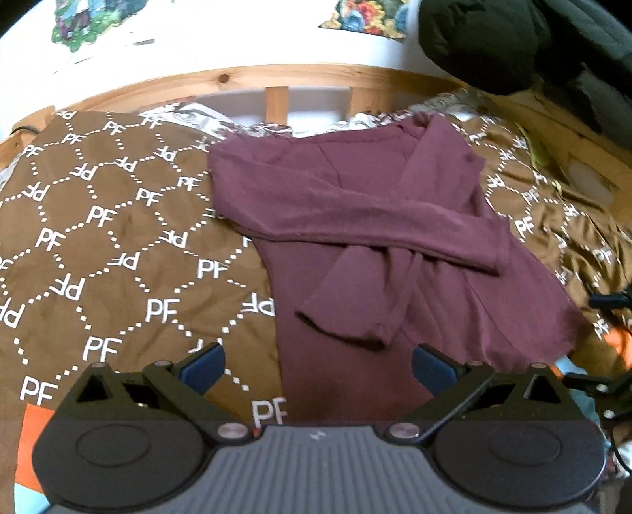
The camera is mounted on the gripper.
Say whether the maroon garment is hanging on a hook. No, it is lying on the bed.
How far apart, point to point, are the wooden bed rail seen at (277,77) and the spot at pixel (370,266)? approximately 44.1 cm
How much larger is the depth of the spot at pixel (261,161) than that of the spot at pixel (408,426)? approximately 33.5 cm
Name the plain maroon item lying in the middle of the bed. A long-sleeved top
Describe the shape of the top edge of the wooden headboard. A gently curved arch
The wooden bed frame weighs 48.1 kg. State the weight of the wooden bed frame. The wooden bed frame weighs 48.1 kg.
